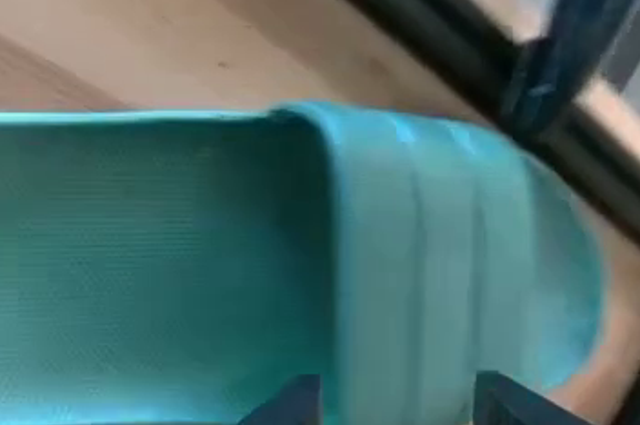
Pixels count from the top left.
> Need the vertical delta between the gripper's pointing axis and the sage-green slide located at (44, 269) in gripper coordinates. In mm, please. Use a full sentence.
Relative to where the jaws point in the wrist view, the sage-green slide is 6 mm up.
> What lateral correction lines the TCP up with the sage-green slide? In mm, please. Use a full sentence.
The side-to-side move that centers the gripper on the sage-green slide is 93 mm left.
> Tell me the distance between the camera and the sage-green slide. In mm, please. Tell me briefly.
The depth of the sage-green slide is 161 mm.
